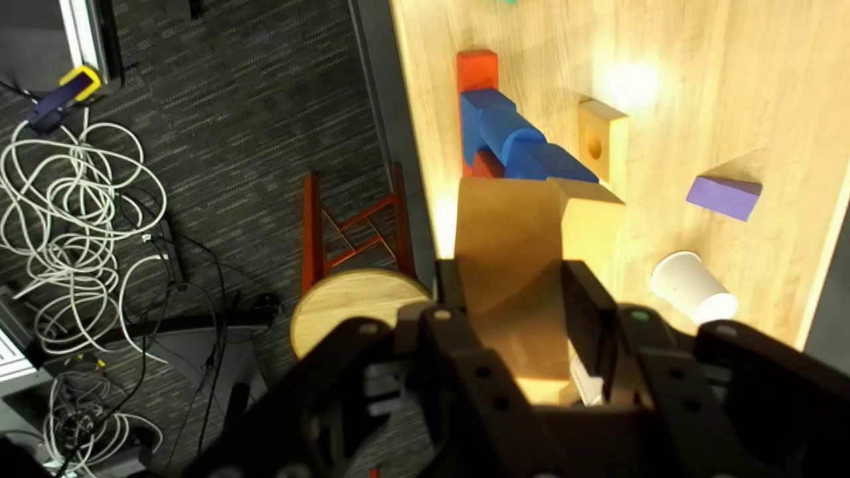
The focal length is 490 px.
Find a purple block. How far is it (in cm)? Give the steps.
Position in the image: (727, 196)
Edge pixels: (717, 212), (729, 179)
Span in the image = sqrt((729 - 717)^2 + (212 - 179)^2) = 35 px
Physical span: about 4.4 cm
Distance from the camera = focal length * physical span / span in the image = 490 * 4.4 / 35 = 61.6 cm
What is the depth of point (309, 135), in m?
1.49
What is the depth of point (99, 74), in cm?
55.5
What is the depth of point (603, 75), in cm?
56.0
